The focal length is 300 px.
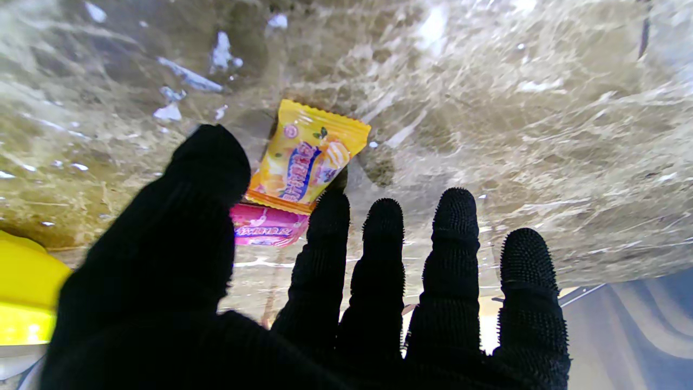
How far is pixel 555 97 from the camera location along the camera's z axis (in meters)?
0.12

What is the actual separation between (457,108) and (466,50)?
25mm

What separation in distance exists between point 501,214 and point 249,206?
0.17 meters

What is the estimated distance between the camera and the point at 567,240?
0.26 meters

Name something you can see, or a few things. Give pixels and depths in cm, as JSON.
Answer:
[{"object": "pink candy", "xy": [268, 226], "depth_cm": 17.0}, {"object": "yellow-wrapped candy", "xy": [308, 157], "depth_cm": 12.0}]

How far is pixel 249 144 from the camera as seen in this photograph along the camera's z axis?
123mm

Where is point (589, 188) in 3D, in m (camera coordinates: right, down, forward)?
(0.150, -0.007, 0.184)

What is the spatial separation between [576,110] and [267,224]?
15.8 cm

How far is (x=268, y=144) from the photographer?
0.409ft

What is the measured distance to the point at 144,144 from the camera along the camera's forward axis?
11.9 centimetres

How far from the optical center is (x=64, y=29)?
0.261 feet

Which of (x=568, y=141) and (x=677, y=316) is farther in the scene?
(x=677, y=316)

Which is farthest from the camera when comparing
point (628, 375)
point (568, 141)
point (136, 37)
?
point (628, 375)

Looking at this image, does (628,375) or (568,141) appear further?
(628,375)

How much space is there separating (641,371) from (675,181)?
41.4cm

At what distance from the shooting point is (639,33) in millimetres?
95

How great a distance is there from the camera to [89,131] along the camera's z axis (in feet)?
0.36

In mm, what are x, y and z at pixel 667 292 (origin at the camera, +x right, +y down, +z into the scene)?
(498, 146, 454)
